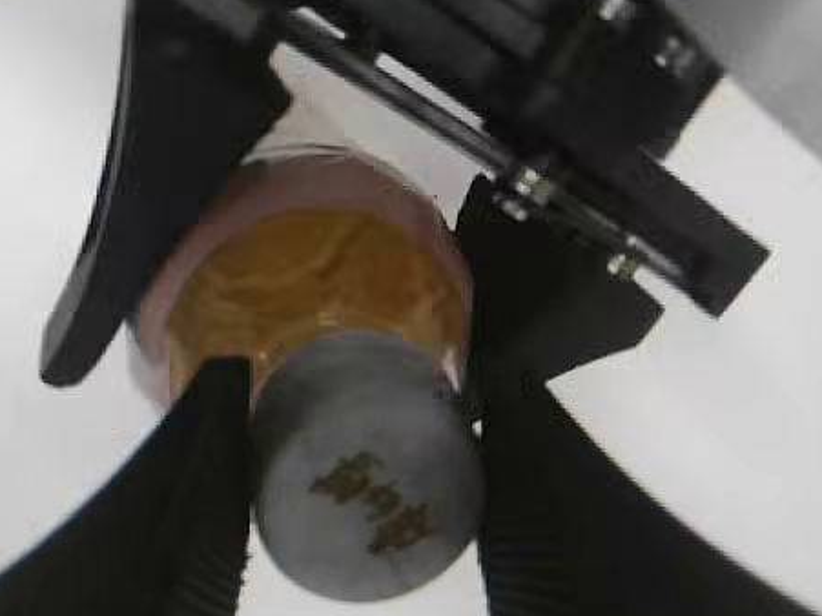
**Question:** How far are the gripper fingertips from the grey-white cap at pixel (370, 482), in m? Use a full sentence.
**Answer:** Right now, the grey-white cap at pixel (370, 482) is 0.019 metres from the gripper tips.

